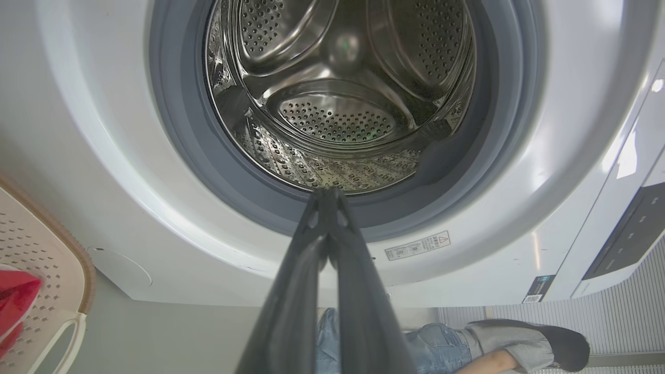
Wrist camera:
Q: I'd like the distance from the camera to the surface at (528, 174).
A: 25.2 cm
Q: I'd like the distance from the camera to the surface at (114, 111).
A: 26.0 cm
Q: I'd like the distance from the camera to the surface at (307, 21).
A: 52.4 cm
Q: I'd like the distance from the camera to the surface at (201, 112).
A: 30.5 cm
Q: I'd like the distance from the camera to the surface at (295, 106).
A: 65.3 cm
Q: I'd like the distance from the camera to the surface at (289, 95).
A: 63.3 cm
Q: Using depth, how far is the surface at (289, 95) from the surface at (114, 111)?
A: 41.6 cm
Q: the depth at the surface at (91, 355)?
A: 43.2 cm
